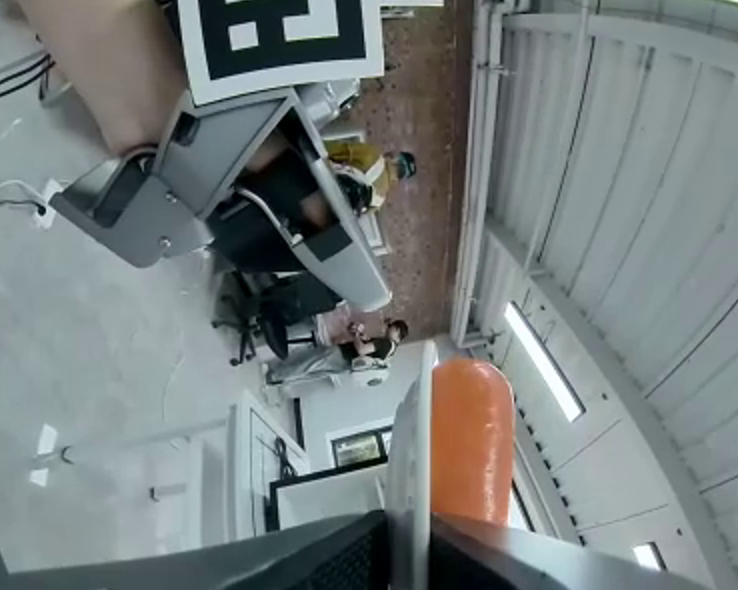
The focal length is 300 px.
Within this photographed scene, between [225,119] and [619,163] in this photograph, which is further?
[619,163]

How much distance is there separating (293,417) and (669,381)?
4.070m

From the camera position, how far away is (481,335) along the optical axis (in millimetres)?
4243

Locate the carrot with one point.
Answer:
[471,439]

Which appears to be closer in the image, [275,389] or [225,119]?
[225,119]

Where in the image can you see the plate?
(407,459)

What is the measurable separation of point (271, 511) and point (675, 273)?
2.189 metres

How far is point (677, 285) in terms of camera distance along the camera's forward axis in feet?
4.063

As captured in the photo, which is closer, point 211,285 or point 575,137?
point 575,137

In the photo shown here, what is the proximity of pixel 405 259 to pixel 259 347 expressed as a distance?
191.4 cm

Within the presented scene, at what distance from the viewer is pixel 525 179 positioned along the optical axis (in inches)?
101.20

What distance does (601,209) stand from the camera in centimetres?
176.2

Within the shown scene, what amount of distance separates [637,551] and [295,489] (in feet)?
7.169

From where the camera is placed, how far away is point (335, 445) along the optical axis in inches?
154.92

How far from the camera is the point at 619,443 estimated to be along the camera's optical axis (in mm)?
1711

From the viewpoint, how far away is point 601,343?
185.0 cm

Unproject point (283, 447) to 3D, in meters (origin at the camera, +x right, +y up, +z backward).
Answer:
(-0.299, -0.494, -0.910)

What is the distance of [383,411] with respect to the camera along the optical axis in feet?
13.099

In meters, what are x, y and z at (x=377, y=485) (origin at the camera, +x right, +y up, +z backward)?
(0.013, -0.480, -0.668)
